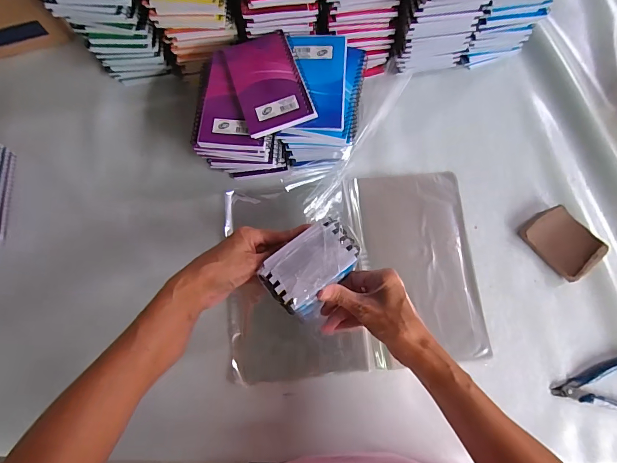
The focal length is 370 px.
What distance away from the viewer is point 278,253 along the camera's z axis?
367 millimetres

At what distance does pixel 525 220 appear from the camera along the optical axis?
1.656 ft

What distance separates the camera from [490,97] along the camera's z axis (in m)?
0.570

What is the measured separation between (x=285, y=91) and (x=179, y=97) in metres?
0.219

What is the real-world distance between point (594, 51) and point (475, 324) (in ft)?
1.607

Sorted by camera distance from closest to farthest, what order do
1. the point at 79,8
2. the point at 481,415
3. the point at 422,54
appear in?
the point at 481,415 → the point at 79,8 → the point at 422,54

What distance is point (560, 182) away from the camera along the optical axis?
0.528m

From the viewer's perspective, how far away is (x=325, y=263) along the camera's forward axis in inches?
14.26

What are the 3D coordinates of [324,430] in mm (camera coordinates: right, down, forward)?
(19, 242, 444)

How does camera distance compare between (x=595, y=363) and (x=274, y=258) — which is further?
(x=595, y=363)

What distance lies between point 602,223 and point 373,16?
42.2 cm

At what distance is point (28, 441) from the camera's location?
9.82 inches

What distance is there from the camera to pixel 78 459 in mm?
256

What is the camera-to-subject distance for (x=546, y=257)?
1.583 ft

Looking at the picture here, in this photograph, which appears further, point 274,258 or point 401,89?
point 401,89

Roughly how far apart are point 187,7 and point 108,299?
0.396 meters

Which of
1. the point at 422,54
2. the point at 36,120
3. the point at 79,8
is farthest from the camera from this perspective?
the point at 36,120

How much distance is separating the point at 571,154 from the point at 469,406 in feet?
1.390

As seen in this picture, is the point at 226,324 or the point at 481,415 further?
the point at 226,324

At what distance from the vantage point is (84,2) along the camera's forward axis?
43.4cm

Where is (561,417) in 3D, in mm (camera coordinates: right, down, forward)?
(306, 225, 443)

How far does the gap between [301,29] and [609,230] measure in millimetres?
497

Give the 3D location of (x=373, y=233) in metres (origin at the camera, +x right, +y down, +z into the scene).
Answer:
(0.090, 0.002, 0.505)
